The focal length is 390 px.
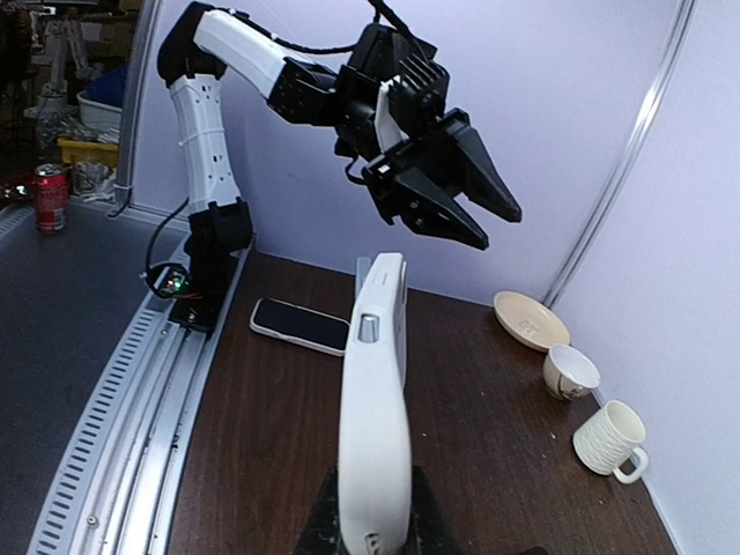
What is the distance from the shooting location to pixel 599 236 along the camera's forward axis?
0.820 m

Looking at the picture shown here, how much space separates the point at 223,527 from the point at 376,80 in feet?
1.443

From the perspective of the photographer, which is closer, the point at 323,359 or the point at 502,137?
the point at 323,359

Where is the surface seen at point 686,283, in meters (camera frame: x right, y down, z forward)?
(0.573, 0.017, 0.566)

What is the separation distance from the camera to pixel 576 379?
0.643 meters

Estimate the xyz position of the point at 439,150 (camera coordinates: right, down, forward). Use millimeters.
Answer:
(49, -94, 286)

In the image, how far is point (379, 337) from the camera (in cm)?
9.3

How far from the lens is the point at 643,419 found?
0.583m

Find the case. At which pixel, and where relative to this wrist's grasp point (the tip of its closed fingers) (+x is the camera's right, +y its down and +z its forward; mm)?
[376,393], offset (-1, -32, -19)

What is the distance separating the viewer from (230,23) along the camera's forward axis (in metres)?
0.380

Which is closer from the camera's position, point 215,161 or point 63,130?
point 215,161

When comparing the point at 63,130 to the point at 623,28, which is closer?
the point at 623,28

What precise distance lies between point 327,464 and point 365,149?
33.4 cm

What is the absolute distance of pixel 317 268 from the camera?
75.5cm

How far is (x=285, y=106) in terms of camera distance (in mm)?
364

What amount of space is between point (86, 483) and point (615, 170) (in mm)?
1065

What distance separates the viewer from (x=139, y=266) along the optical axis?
1.853ft

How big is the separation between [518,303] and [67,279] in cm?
89.8
